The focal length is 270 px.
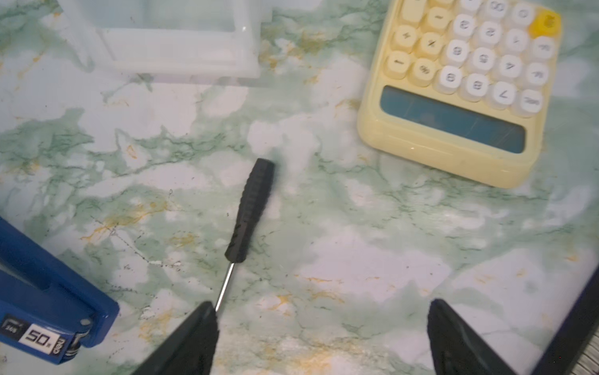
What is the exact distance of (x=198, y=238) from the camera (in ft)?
0.729

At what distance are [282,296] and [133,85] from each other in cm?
20.5

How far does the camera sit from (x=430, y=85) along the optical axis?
18.0 cm

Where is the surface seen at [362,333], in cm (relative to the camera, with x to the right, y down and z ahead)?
(4.8, 10.1, 20.9)

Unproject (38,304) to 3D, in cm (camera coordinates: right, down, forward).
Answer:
(-17.6, 7.2, 20.1)

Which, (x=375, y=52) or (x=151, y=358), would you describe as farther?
(x=375, y=52)

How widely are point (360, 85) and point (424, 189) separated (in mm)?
93

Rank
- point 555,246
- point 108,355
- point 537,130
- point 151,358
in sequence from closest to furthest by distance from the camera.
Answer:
point 151,358
point 537,130
point 555,246
point 108,355

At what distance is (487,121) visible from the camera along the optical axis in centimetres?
17.6

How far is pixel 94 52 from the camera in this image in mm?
189

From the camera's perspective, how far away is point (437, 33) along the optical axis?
18.0 cm

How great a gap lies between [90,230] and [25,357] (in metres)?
0.101

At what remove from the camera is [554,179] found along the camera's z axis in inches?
7.61

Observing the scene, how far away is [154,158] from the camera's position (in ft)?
0.742

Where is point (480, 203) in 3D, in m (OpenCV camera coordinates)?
(0.139, 0.011, 0.199)

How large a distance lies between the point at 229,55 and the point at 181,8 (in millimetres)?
89

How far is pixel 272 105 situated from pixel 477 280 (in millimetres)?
201

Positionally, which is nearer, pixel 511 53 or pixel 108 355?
pixel 511 53

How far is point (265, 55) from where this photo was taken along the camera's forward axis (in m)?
0.216

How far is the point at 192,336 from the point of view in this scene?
0.081 metres

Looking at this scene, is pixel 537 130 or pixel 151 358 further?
pixel 537 130

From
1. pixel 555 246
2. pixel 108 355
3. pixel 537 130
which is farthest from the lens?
pixel 108 355

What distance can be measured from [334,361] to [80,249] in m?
0.216
